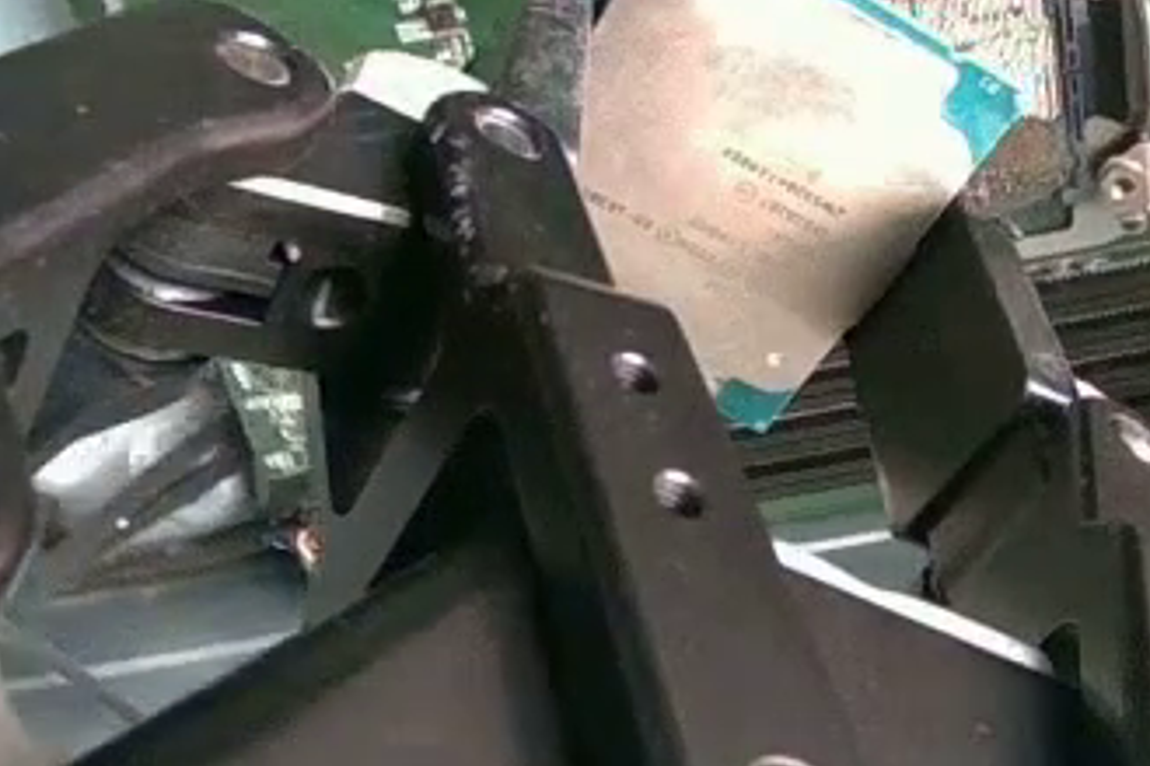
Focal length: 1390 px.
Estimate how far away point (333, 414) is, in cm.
11.0
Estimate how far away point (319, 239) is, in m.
0.106
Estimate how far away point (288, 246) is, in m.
0.105
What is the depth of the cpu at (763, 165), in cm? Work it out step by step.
Physical span ≈ 4.1 cm
Endpoints: (591, 26), (896, 272)
Apparent span = √((896 - 591)² + (272 - 26)²) = 392 px
Distance = focal length · physical span / apparent span = 1390 · 4.1 / 392 = 14.5 cm
